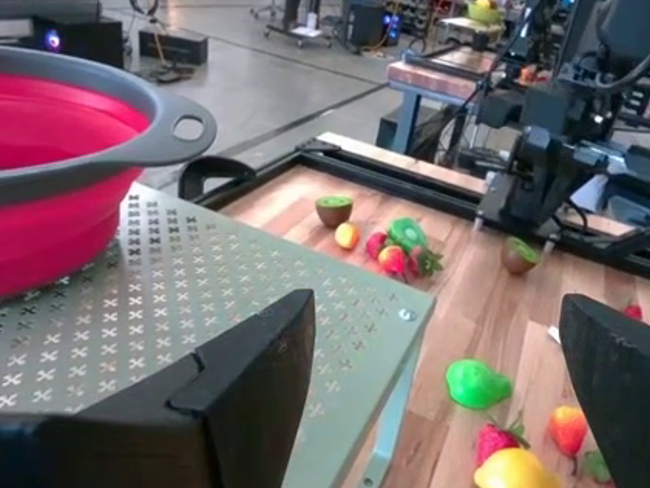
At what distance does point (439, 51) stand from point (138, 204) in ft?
6.861

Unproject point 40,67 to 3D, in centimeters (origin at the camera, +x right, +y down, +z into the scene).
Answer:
(-17.5, -11.1, 33.4)

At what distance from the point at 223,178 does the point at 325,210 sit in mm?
163

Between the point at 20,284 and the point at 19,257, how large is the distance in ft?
0.066

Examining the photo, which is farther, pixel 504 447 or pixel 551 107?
pixel 551 107

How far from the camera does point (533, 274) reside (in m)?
0.628

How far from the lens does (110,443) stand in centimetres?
4.5

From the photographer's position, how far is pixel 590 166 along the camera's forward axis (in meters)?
0.421

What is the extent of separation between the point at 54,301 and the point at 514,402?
365 millimetres

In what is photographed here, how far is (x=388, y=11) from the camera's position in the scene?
5.279 m

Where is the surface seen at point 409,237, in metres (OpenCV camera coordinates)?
(0.108, -0.009, 0.621)

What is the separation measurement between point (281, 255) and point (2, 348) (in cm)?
14.5

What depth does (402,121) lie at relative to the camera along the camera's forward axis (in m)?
1.832

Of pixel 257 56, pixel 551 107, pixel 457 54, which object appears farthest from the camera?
pixel 257 56

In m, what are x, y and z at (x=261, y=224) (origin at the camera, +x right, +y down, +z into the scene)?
(-0.078, -0.025, 0.652)

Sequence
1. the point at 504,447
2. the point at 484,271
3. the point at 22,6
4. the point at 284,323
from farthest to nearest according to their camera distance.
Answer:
1. the point at 22,6
2. the point at 484,271
3. the point at 504,447
4. the point at 284,323

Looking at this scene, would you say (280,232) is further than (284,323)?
Yes

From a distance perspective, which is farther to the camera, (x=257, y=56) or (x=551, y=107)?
(x=257, y=56)

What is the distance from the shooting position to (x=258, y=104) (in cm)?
397.7

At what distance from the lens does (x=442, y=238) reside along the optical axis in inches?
26.87

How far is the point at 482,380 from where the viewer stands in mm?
428

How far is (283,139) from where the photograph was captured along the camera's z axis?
340.0 centimetres

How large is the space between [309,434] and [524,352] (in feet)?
1.174
